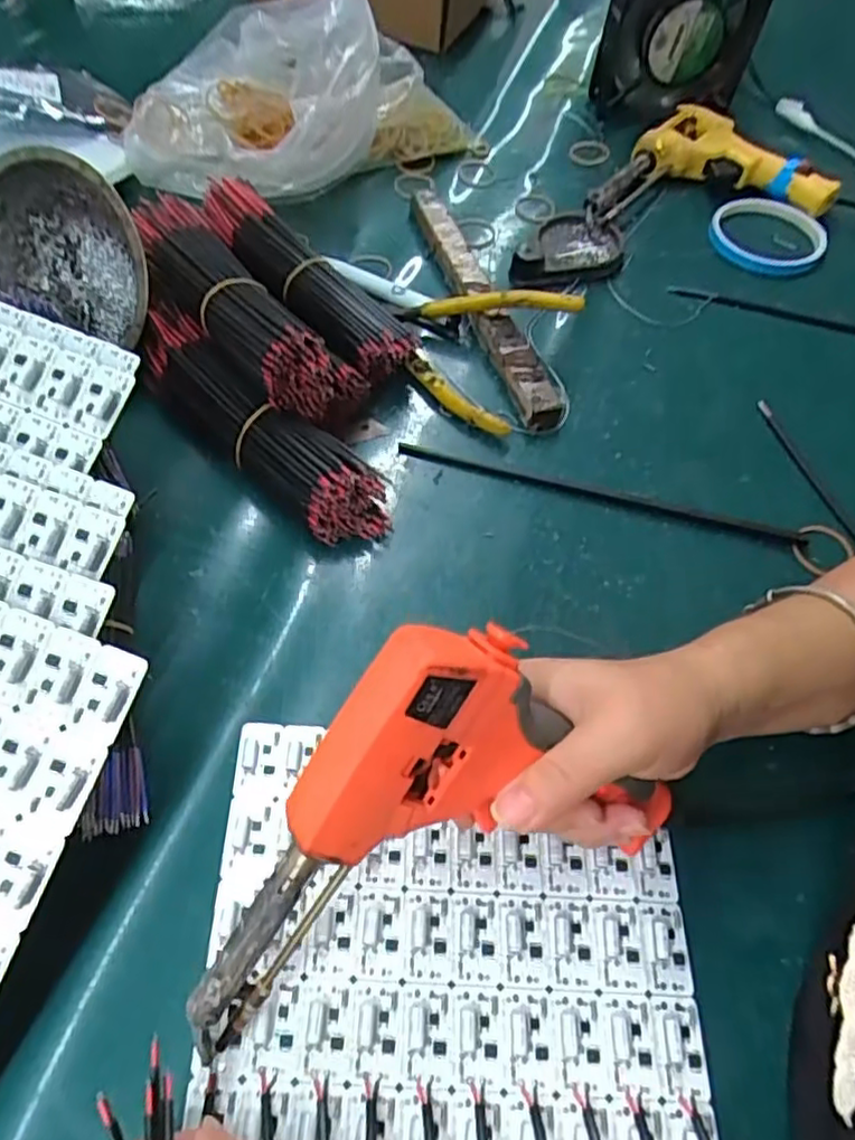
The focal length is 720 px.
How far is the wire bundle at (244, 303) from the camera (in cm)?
43.7
